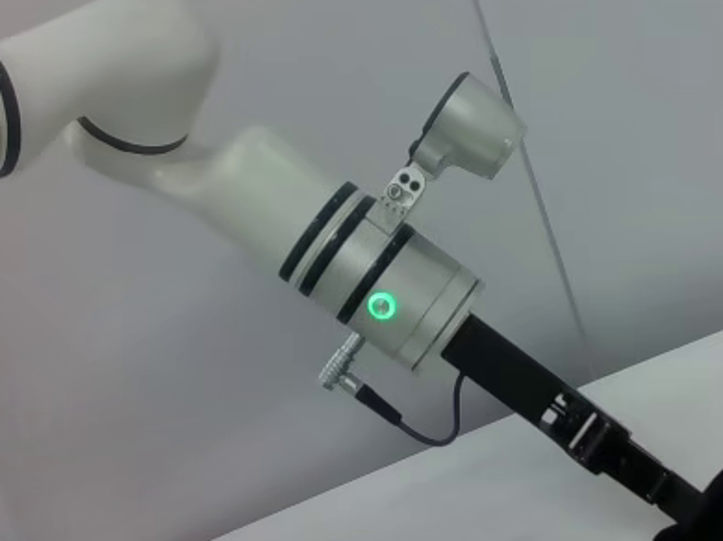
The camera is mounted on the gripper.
Query: If you measured straight from the surface at (529, 2) to the surface at (468, 288) with a ruler, what would you get, in millimeters? Number only.
Result: 297
Query: distance from the surface at (479, 106) to the surface at (679, 206), in millimeters? Number only.
Result: 323
Query: The surface at (479, 106) and the surface at (380, 473): how much farther off is the second one, in millimeters? Number only.
Result: 235
Query: What's the range from the camera to the surface at (440, 21), in millimeters? Number only.
Result: 721
Query: what is the distance from camera to the surface at (679, 206) minus the distance to the surface at (468, 288)
Measure in millimeters. Number only.
Result: 280
Query: What's the depth of the surface at (143, 47) in this frame, in millimeters? Number only.
Result: 467
Query: Camera distance of the surface at (529, 2), in millimeters? Number only.
Result: 723
